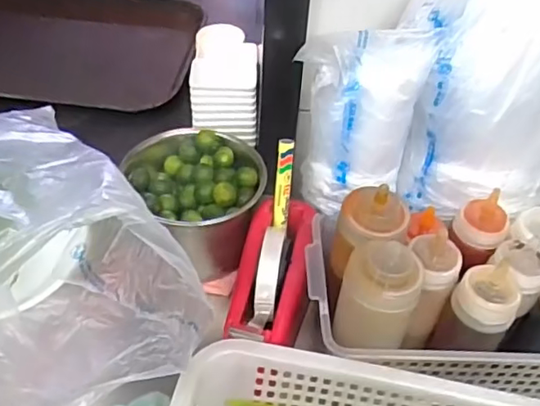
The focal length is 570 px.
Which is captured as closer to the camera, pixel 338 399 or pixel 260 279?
pixel 338 399

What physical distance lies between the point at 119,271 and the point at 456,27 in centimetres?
35.3

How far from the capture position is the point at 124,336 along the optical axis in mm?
407

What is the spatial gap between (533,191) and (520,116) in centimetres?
10.1

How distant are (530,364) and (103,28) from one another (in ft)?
2.53

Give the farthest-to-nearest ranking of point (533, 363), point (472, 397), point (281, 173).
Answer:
point (281, 173)
point (533, 363)
point (472, 397)

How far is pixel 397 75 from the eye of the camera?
510 mm

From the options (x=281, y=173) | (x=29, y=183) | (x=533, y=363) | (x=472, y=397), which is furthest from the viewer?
(x=281, y=173)

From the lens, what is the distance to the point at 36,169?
13.31 inches

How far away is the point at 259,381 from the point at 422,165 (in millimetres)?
280

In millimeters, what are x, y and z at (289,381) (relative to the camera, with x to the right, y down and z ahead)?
(16, 146, 463)

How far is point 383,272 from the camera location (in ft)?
1.48

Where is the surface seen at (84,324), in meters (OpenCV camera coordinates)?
(-0.135, 0.088, 0.411)

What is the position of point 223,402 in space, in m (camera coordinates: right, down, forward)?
(-0.039, 0.168, 0.476)

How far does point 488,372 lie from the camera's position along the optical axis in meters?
0.50

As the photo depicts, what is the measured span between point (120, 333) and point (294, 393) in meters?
0.16

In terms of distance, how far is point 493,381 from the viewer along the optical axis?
20.05 inches

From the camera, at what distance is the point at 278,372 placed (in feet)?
1.52

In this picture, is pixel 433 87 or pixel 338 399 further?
pixel 433 87

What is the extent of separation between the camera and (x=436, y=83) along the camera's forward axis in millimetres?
519

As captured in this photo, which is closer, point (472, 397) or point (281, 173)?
point (472, 397)

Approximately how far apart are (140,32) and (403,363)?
68.2 cm

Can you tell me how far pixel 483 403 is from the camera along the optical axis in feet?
1.46
